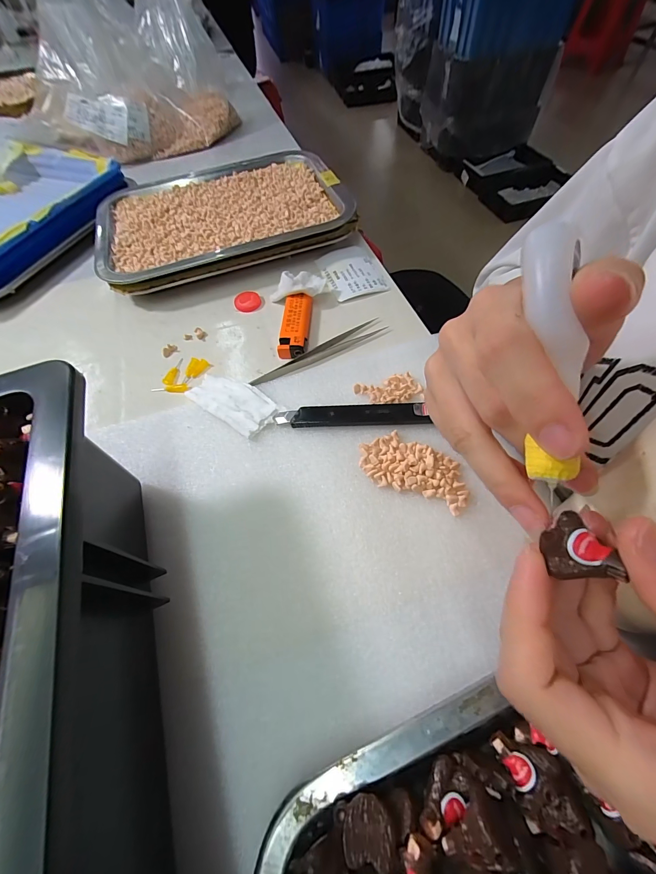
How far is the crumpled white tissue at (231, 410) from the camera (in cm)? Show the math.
Endpoints: (202, 378), (269, 423)
Physical size ~ 6.2 cm
Size in pixels = sqrt((269 - 202)**2 + (423 - 378)**2) = 81 px
Focal length ~ 330 px
Depth = focal length * physical size / size in pixels = 330 * 6.2 / 81 = 25.3 cm
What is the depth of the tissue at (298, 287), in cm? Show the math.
Endpoints: (271, 294), (326, 286)
Physical size ~ 5.2 cm
Size in pixels = sqrt((326 - 271)**2 + (294 - 286)**2) = 56 px
Depth = focal length * physical size / size in pixels = 330 * 5.2 / 56 = 30.6 cm
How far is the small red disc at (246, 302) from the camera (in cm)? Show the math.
Endpoints: (233, 302), (263, 302)
Physical size ~ 2.9 cm
Size in pixels = 263 - 233 = 30 px
Depth = focal length * physical size / size in pixels = 330 * 2.9 / 30 = 31.9 cm
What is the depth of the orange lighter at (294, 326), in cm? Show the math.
Endpoints: (300, 293), (290, 359)
Physical size ~ 6.0 cm
Size in pixels = sqrt((300 - 290)**2 + (359 - 293)**2) = 67 px
Depth = focal length * physical size / size in pixels = 330 * 6.0 / 67 = 29.6 cm
